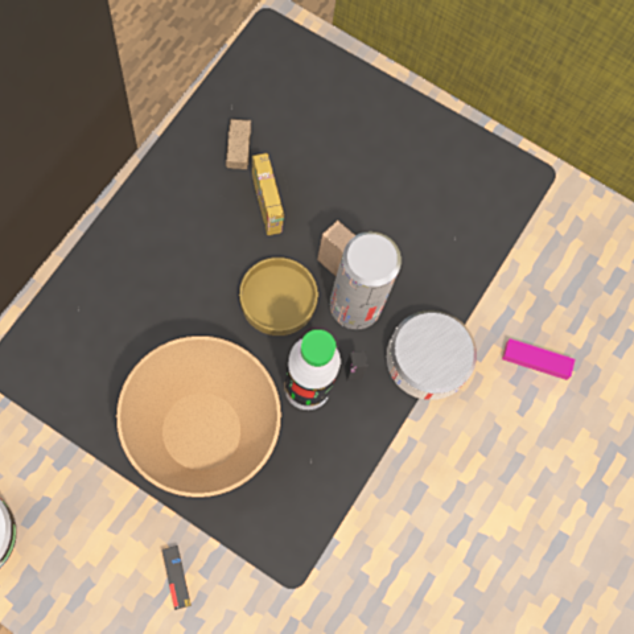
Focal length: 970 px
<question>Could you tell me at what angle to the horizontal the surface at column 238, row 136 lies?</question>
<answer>0 degrees</answer>
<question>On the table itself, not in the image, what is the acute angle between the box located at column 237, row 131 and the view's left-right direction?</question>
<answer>87 degrees</answer>
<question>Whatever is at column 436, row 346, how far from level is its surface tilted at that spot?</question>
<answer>0 degrees</answer>
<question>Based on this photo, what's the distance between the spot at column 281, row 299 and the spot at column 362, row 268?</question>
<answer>149 mm</answer>
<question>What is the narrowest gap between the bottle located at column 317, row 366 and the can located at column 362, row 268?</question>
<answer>51 mm</answer>
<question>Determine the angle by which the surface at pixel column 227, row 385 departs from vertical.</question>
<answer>31 degrees</answer>
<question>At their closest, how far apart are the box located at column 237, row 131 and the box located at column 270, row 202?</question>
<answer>10 mm</answer>
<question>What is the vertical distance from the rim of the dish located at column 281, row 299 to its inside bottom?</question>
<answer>16 mm</answer>
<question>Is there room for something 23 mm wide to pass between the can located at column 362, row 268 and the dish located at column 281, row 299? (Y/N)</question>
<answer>N</answer>
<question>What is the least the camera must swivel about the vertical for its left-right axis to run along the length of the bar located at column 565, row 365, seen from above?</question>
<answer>17 degrees</answer>
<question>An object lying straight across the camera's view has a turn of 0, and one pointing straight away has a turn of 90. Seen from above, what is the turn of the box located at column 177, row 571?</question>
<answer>75 degrees</answer>
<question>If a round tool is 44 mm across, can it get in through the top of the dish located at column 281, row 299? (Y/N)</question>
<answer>Y</answer>
